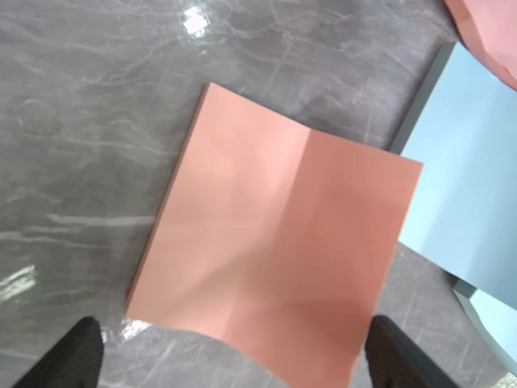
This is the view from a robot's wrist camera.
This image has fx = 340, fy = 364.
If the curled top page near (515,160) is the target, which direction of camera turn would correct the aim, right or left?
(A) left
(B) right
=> B
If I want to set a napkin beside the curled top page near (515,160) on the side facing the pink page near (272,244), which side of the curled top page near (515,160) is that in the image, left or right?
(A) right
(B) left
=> B
